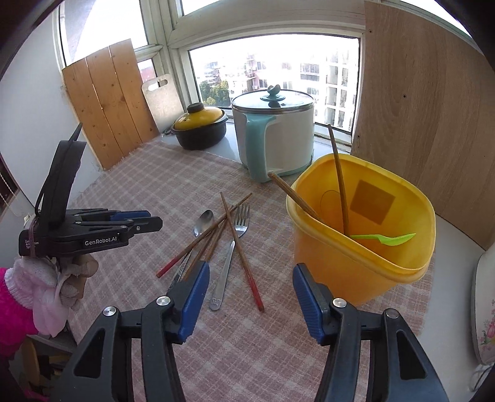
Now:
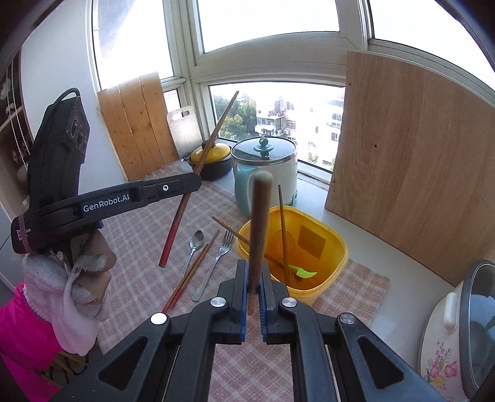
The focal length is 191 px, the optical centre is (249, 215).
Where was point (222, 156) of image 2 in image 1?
[214, 119]
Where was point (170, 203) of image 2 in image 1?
[155, 182]
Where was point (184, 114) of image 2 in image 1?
[161, 84]
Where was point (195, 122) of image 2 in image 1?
[175, 91]
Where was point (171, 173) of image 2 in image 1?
[151, 149]
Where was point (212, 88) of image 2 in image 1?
[192, 53]
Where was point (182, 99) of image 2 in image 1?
[159, 68]
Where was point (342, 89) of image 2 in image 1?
[355, 39]
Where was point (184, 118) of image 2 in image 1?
[162, 88]
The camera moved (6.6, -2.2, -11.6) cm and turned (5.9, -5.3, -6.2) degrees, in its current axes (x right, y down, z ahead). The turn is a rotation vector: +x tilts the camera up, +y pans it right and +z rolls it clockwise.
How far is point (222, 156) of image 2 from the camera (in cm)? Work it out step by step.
In image 1: (214, 119)
Lens distortion: too large to triangulate
Estimated depth ≈ 61.3 cm
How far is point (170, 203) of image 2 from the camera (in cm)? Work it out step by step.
In image 1: (155, 182)
Lens distortion: too large to triangulate
Estimated depth ≈ 58.1 cm
